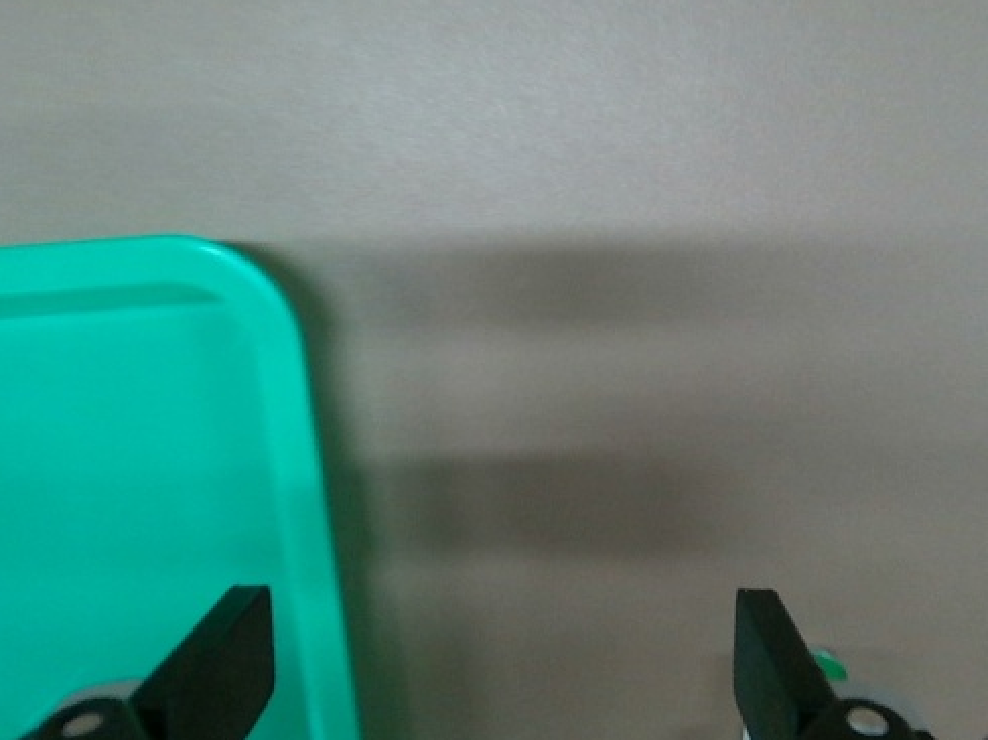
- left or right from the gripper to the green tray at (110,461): Left
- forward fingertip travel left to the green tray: 4.4 inches
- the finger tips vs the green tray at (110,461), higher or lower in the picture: Lower
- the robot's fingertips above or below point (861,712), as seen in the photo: Above
